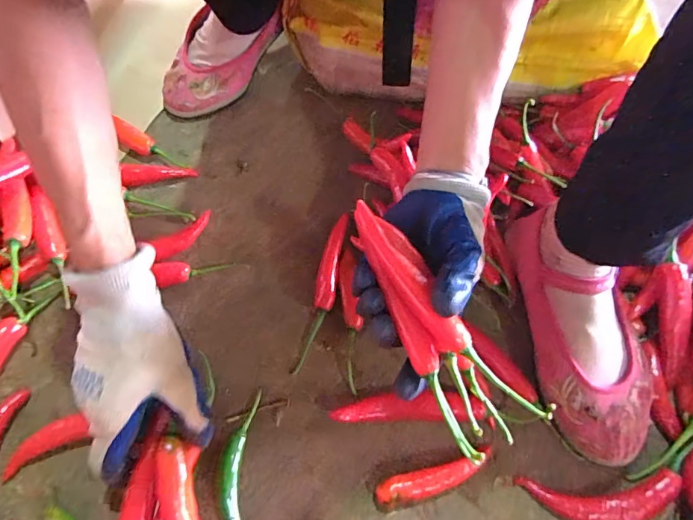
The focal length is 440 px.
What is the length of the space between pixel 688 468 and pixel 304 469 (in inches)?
11.90

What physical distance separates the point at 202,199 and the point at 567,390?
395mm

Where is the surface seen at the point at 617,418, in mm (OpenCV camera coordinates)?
(211, 124, 347)

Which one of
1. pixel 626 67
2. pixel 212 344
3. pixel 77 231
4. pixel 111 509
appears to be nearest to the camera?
pixel 77 231

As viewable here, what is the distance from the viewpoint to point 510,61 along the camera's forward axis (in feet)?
1.099

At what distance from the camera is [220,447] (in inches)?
14.17

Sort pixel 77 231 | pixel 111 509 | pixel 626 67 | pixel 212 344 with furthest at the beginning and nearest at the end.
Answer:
1. pixel 626 67
2. pixel 212 344
3. pixel 111 509
4. pixel 77 231

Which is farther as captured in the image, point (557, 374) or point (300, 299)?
point (300, 299)

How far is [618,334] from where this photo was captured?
1.223 feet

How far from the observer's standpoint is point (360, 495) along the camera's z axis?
348mm

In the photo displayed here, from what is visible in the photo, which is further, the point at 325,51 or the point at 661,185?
the point at 325,51

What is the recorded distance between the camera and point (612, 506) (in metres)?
0.341

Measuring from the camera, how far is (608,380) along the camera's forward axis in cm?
35.9

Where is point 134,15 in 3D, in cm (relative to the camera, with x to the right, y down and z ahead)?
(-28.3, -32.6, 59.2)

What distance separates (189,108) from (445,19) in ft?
1.088

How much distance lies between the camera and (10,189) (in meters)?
0.429

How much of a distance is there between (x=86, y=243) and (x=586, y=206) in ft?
1.180

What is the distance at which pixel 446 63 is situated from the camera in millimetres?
332

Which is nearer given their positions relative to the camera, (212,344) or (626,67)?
(212,344)

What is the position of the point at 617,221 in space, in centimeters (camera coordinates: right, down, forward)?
(20.1, -2.9, 32.9)

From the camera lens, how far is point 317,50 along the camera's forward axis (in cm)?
51.7

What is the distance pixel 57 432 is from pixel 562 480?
41.3cm

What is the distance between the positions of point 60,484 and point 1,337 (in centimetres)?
13.9
